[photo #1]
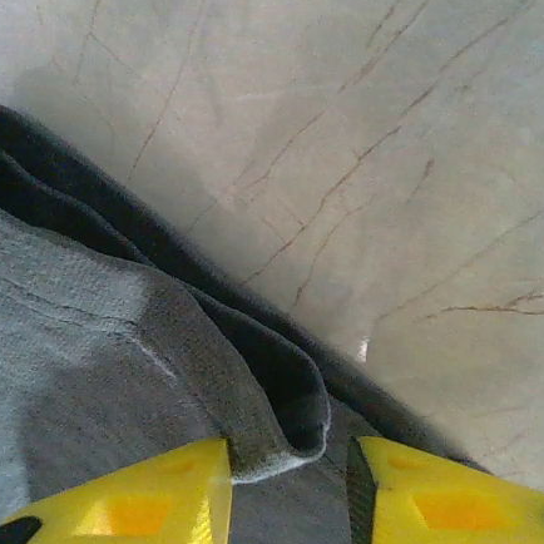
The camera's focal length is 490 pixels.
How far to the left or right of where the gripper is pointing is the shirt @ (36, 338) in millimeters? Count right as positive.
-51

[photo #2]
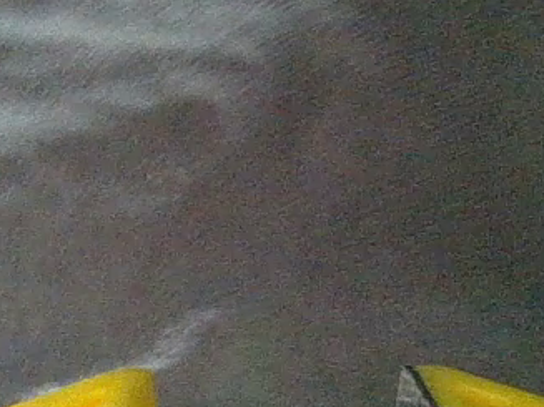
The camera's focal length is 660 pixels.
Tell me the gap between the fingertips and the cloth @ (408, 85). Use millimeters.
49

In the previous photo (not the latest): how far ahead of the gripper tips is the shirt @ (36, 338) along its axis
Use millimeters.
15

